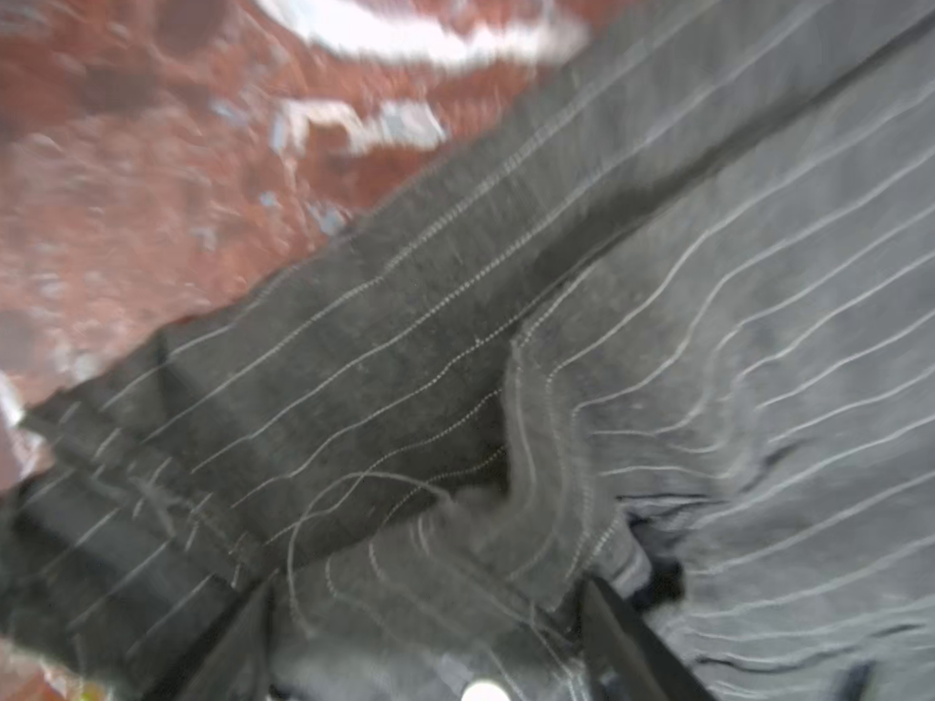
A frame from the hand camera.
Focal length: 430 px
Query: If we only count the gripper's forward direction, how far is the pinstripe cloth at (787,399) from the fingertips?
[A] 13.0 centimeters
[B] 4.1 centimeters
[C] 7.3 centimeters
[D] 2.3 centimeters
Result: [D] 2.3 centimeters
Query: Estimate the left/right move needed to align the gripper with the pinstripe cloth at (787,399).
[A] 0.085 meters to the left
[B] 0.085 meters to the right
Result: [B] 0.085 meters to the right
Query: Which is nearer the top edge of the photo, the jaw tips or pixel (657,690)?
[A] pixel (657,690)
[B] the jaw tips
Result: [B] the jaw tips
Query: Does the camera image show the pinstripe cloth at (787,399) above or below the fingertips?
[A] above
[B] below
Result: [A] above
